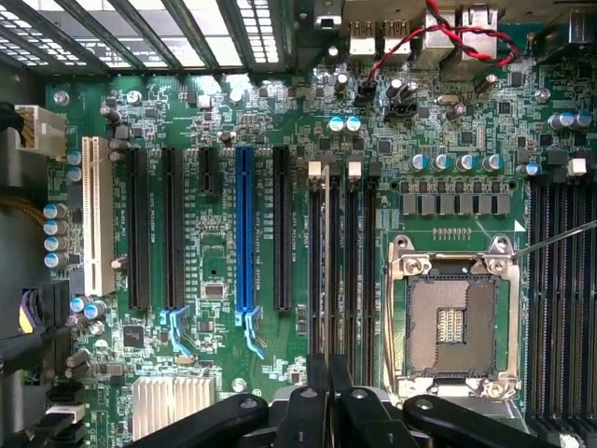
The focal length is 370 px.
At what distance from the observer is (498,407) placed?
19.7cm

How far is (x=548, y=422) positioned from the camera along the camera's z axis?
202 mm

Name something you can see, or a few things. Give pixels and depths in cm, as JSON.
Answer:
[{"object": "bare CPU socket", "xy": [451, 322], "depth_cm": 20.7}]

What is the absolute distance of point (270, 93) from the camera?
0.206m

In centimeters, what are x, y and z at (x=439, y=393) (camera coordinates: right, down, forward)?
(7.9, 9.2, 20.3)

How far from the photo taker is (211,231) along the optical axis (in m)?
0.210

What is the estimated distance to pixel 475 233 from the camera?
0.206 meters

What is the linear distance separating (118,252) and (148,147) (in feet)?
0.207

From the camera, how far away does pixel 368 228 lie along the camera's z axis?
202 millimetres

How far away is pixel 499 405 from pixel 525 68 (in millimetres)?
187

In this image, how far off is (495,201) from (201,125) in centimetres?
16.9

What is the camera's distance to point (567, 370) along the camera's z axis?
0.675 feet

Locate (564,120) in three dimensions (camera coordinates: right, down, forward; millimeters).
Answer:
(143, -58, 195)

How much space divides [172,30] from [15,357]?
15.2 cm

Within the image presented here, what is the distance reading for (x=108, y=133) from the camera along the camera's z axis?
207 mm
